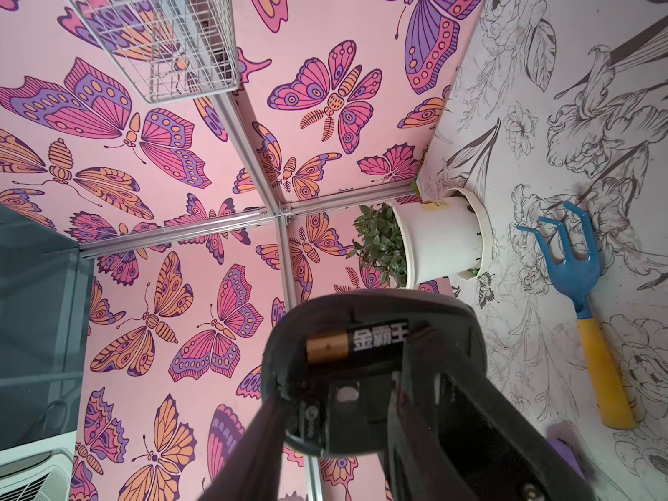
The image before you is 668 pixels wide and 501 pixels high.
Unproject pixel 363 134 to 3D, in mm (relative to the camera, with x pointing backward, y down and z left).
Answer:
(-607, -235, -62)

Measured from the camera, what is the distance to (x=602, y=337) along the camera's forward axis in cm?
29.5

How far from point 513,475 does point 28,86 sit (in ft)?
2.143

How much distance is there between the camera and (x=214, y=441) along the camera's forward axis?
0.651 meters

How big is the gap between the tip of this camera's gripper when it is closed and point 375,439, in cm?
2.9

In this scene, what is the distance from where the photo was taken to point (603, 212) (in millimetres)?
273

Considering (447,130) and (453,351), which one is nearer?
(453,351)

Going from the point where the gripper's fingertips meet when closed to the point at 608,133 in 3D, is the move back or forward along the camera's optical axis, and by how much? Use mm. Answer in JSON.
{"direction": "forward", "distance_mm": 157}

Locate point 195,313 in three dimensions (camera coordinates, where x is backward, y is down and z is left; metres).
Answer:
(-0.742, 0.154, 0.366)

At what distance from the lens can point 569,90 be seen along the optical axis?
282 mm

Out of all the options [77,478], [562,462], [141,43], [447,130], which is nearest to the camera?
[562,462]

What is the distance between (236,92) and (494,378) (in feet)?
2.206

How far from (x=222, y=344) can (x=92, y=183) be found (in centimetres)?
43.4

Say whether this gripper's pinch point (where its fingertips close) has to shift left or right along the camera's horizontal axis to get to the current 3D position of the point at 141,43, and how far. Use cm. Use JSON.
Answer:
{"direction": "left", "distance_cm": 26.4}

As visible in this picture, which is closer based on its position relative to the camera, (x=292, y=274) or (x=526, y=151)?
(x=526, y=151)

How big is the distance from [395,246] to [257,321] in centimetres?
42.1

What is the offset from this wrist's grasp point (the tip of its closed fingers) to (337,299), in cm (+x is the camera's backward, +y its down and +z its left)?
(-1.3, -3.2, -0.1)

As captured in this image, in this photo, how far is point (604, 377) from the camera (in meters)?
0.290

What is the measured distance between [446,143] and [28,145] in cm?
75.0

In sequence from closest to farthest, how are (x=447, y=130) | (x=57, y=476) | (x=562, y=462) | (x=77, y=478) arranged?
(x=562, y=462)
(x=447, y=130)
(x=77, y=478)
(x=57, y=476)

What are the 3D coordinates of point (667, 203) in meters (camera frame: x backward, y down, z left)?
(-0.221, -0.035, -0.263)

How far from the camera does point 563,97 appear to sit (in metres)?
0.290

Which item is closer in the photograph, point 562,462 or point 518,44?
point 562,462

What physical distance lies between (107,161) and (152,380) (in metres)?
0.486

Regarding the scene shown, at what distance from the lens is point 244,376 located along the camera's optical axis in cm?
68.7

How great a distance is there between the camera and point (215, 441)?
0.651 metres

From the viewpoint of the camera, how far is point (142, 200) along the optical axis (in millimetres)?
660
